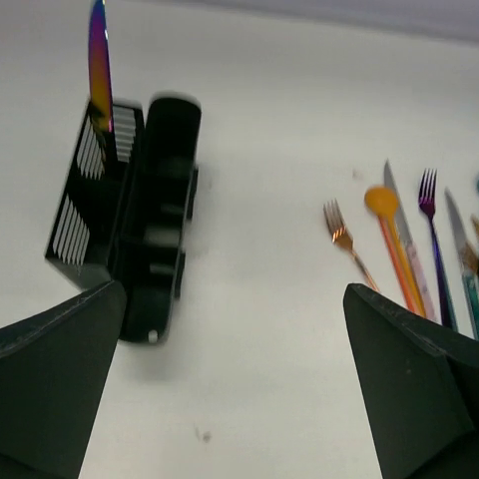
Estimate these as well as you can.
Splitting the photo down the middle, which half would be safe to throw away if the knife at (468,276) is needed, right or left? left
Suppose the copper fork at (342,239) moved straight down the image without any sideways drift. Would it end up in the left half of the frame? no
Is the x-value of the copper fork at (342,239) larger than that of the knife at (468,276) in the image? no
